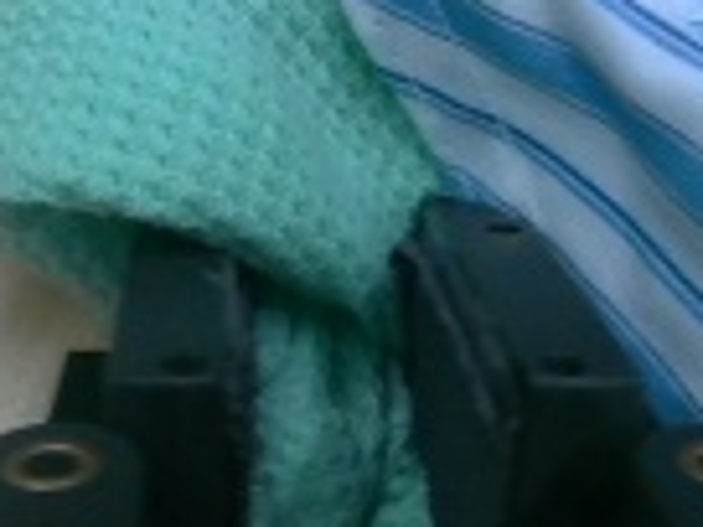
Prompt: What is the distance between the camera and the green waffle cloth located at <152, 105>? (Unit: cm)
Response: 8.9

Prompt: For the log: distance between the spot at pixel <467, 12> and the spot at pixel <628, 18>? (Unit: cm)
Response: 1.3

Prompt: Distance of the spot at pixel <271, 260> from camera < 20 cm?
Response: Yes

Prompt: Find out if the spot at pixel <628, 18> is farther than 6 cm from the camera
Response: Yes

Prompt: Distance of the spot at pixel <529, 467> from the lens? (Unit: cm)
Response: 7.6

